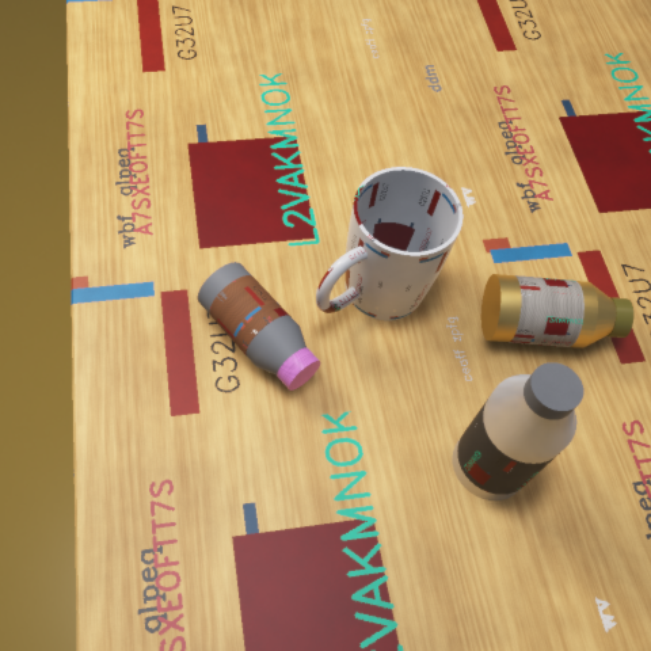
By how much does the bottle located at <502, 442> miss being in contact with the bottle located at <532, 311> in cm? ~6 centimeters
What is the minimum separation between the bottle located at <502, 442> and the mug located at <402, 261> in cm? ~10 centimeters
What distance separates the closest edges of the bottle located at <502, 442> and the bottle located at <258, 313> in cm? ~11 centimeters
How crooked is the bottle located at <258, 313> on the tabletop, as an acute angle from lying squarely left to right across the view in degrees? ~49°
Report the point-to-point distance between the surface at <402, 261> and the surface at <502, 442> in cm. ~14 centimeters
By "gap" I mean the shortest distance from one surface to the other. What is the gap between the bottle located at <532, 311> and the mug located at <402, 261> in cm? ~4 centimeters
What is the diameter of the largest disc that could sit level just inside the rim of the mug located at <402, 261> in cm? ~7 centimeters
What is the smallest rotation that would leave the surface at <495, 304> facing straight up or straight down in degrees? ~89°
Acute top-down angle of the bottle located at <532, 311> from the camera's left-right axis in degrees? ~2°
